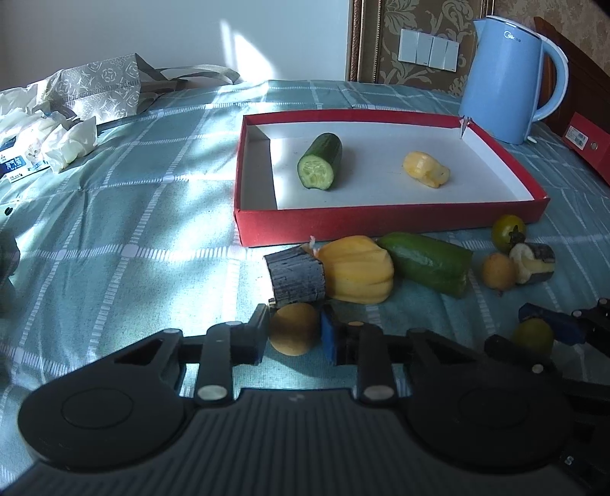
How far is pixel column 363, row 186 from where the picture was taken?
26.0 cm
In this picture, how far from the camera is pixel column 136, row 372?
6.2 cm
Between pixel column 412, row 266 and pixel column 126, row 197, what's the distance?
27.0 cm
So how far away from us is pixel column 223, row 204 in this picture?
24.3 cm
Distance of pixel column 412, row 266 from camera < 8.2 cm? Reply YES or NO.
NO
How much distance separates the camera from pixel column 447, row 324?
16.4 cm
